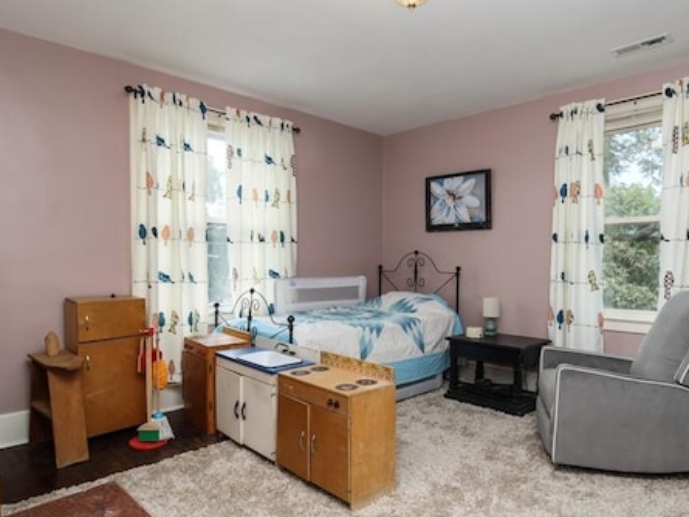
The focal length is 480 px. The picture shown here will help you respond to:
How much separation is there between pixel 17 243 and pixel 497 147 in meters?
3.87

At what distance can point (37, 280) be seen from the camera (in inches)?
128

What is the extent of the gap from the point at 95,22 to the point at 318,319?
2483mm

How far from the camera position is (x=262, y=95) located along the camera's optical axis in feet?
14.1

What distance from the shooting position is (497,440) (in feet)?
9.96

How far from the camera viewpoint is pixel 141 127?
12.0ft

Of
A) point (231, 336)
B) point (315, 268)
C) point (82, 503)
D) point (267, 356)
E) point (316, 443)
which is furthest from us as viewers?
point (315, 268)

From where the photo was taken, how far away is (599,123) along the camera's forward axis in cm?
374

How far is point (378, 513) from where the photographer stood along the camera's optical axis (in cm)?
216

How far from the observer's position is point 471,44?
127 inches

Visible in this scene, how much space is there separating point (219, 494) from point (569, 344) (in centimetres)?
289

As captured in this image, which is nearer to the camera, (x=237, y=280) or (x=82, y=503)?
(x=82, y=503)

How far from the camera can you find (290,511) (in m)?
2.19

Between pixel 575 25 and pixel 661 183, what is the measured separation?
55.2 inches

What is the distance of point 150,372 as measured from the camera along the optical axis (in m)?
3.28

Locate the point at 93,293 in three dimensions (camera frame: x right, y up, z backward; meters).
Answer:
(-1.76, -0.25, -3.46)

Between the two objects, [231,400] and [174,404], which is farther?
[174,404]

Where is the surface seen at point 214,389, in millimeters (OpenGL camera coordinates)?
(-866, -882, -3212)

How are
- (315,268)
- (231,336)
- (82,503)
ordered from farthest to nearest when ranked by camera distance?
(315,268)
(231,336)
(82,503)

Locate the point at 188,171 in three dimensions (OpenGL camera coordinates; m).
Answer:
(-1.21, 0.67, -3.85)

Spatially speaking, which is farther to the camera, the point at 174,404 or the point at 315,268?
the point at 315,268

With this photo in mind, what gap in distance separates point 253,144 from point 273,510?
3.03 metres

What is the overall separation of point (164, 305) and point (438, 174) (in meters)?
2.94
